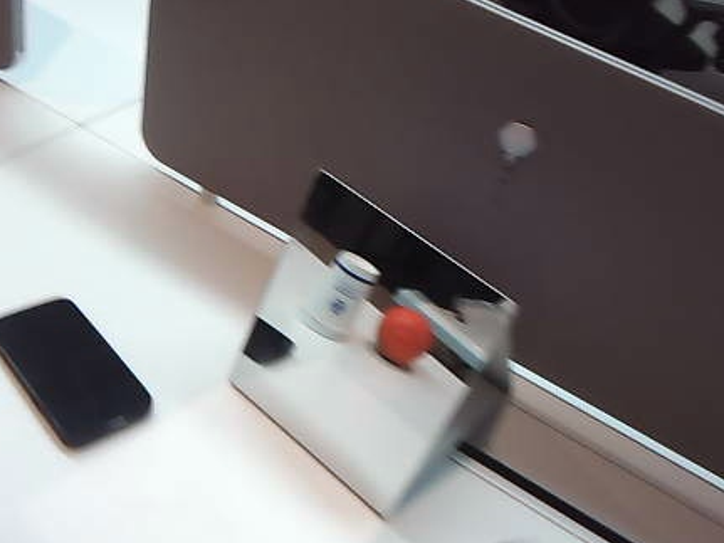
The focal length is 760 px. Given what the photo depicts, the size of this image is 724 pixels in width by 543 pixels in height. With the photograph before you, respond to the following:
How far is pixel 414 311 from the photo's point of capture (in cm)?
59.5

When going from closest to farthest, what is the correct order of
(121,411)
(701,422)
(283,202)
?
(121,411) → (701,422) → (283,202)

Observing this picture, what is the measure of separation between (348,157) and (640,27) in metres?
2.62

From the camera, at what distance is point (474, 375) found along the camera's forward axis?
57.9 centimetres

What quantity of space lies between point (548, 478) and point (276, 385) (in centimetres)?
27.4

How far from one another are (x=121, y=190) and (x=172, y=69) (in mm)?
157

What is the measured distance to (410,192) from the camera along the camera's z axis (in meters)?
0.76

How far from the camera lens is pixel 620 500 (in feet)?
2.39

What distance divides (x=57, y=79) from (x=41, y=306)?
0.44 meters

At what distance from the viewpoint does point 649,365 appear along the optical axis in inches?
28.76

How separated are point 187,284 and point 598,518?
463 millimetres

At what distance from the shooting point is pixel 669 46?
3.02m

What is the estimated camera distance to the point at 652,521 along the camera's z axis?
0.72 metres

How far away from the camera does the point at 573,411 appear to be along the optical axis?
80.5 cm

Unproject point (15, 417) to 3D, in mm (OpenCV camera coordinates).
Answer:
(-285, 120, 631)

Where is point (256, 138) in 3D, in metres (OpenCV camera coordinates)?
(-0.113, -0.142, 0.819)

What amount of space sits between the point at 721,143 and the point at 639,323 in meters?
0.19

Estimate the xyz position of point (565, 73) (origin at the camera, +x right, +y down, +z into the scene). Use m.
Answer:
(0.166, -0.162, 0.627)

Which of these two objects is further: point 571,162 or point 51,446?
point 571,162

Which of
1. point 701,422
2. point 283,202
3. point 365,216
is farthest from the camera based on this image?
point 283,202

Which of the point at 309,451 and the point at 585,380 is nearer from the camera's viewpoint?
the point at 309,451

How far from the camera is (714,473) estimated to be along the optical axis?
2.488 feet

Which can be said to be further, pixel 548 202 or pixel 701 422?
pixel 701 422
